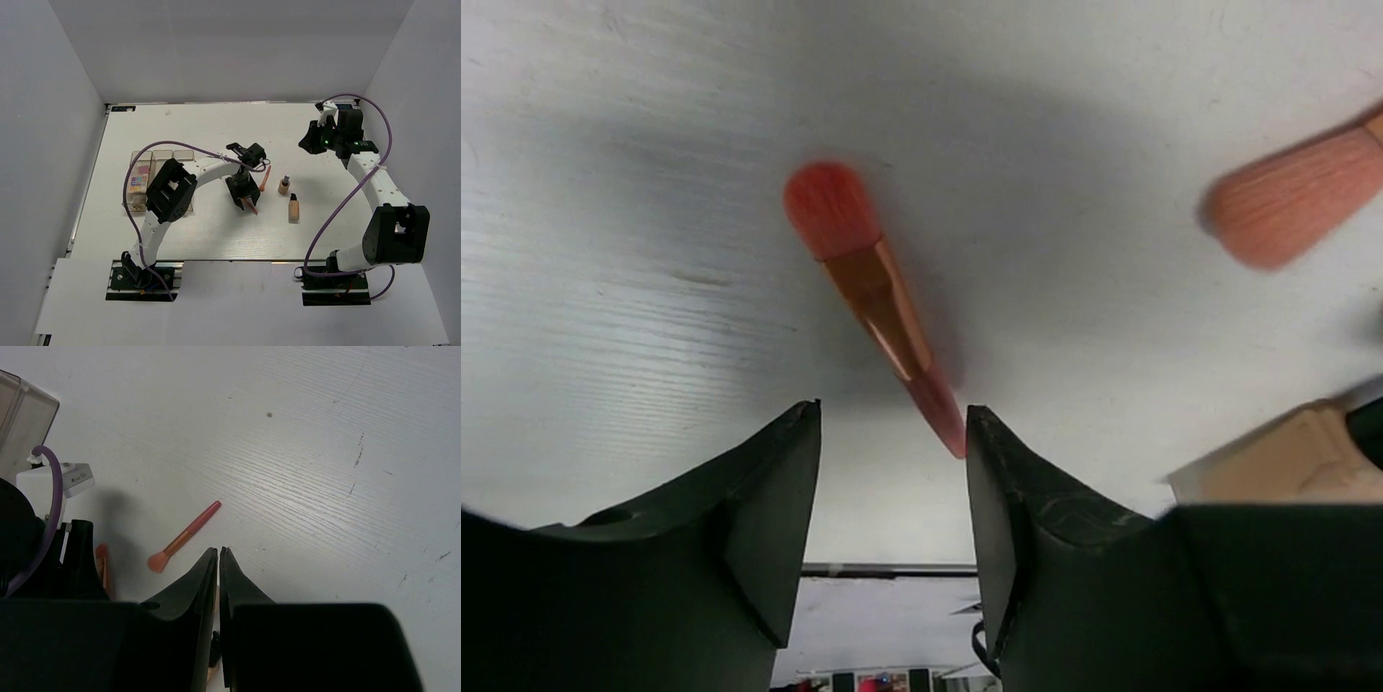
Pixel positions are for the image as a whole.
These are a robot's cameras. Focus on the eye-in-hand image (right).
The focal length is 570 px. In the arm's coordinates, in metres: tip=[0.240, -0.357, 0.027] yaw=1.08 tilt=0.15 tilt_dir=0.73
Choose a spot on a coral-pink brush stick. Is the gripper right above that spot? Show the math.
Coral-pink brush stick: at (872, 296)
Where the gripper would land: (886, 381)
Error right in the picture ≈ -0.002 m
Error up in the picture ≈ 0.041 m
Picture right, in the arm's axes = (cos(yaw), sin(yaw)) = (cos(1.08), sin(1.08)) = (0.471, 0.882)
Picture up, in the arm's axes = (-sin(yaw), cos(yaw)) = (-0.882, 0.471)
Move = error right × picture right + error up × picture up = -0.002 × (0.471, 0.882) + 0.041 × (-0.882, 0.471) = (-0.037, 0.018) m
Goal = tip + move = (0.240, -0.357) + (-0.037, 0.018) = (0.203, -0.339) m
Length of the move = √((-0.037)² + 0.018²) = 0.041 m
Lined up (within 0.02 m)? 0.041 ≥ 0.02, so no
